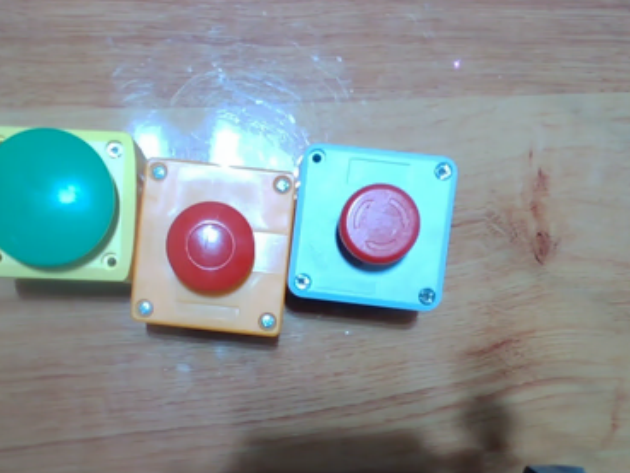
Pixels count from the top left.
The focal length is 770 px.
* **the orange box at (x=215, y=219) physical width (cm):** 7.1
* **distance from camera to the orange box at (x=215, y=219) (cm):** 34.2
